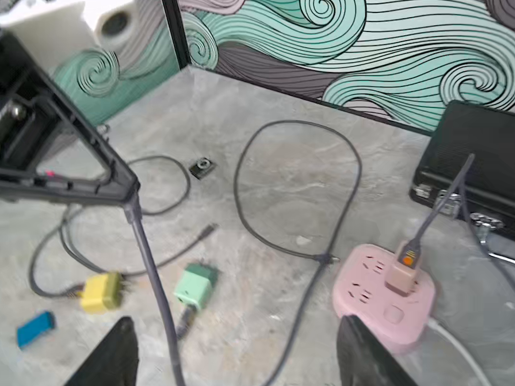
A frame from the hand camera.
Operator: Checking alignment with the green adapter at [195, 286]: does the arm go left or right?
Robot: left
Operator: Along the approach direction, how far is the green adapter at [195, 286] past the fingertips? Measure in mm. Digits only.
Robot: 235
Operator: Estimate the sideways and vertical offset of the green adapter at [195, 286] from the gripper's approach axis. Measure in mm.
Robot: left by 48; down by 243
